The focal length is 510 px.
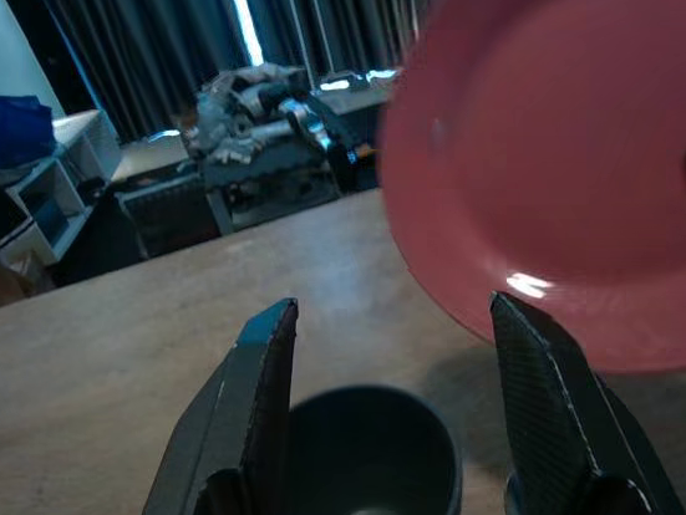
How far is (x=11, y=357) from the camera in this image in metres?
0.467

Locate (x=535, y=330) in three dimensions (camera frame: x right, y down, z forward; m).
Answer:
(0.034, 0.013, 0.089)

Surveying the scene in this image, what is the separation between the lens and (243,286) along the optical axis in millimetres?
473

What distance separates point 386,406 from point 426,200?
10.3 cm

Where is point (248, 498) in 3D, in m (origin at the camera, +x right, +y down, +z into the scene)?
(-0.013, 0.033, 0.070)

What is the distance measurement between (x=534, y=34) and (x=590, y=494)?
226mm

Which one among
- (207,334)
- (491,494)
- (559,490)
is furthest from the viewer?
(207,334)

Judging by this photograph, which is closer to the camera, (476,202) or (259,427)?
(259,427)

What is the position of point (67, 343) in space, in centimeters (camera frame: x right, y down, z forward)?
(-24.5, 7.7, 46.4)

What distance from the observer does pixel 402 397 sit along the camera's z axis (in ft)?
0.749

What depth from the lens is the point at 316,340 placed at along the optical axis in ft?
1.221

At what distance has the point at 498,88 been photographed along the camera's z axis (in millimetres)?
250

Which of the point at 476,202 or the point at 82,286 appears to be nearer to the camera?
the point at 476,202

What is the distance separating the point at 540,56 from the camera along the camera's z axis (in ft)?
0.777

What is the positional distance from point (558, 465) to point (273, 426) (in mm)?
43

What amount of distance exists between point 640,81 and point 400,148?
0.363ft

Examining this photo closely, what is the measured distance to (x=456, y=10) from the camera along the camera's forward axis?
247 mm

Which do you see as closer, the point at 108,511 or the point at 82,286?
the point at 108,511

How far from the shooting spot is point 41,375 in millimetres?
431

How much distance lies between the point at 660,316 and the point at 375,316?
20.3cm

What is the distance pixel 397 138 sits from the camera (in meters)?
0.265

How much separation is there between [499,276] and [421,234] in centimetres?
4.3

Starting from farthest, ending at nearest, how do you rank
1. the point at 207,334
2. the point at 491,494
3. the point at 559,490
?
the point at 207,334, the point at 491,494, the point at 559,490
